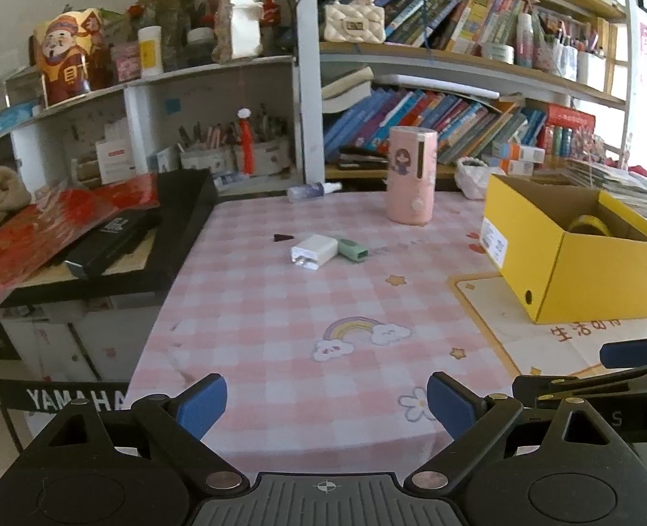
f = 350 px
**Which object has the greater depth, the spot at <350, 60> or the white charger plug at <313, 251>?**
the spot at <350, 60>

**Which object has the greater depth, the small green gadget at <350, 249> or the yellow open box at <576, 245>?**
the small green gadget

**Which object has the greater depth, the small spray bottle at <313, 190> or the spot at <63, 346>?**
the spot at <63, 346>

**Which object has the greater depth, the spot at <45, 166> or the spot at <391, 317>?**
the spot at <45, 166>

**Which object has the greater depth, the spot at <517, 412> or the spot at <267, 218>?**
the spot at <267, 218>

